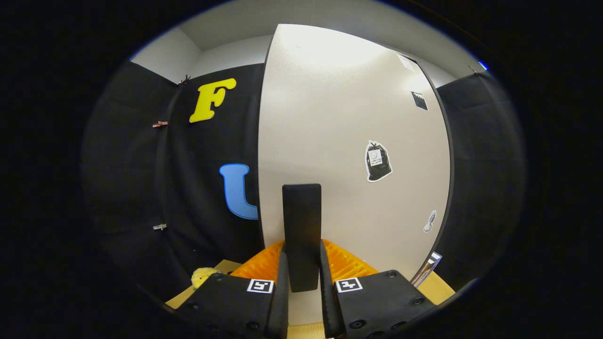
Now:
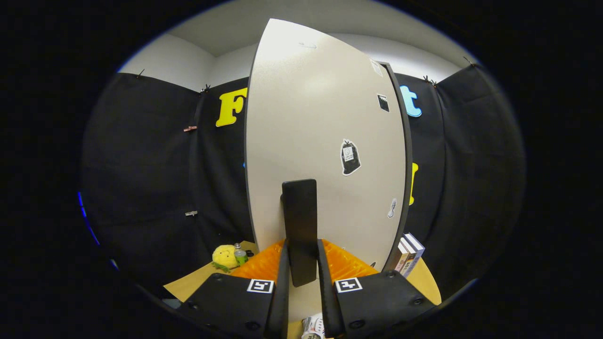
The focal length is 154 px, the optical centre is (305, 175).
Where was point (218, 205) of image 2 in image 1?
[189, 217]
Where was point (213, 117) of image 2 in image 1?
[188, 112]
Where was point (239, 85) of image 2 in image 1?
[223, 76]
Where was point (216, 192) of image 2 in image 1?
[186, 201]
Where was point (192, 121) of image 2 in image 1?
[163, 116]
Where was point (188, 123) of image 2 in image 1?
[159, 118]
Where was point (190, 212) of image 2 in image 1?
[158, 225]
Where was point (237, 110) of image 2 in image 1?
[217, 103]
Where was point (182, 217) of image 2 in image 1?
[150, 231]
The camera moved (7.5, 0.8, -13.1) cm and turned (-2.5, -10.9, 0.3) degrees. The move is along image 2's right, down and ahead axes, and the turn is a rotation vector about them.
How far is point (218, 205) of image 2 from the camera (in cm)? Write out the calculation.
In image 1: (189, 217)
Lens distortion: too large to triangulate
Depth ≈ 87.7 cm
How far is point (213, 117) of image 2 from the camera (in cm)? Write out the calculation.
In image 1: (188, 112)
Lens distortion: too large to triangulate
Depth ≈ 86.3 cm
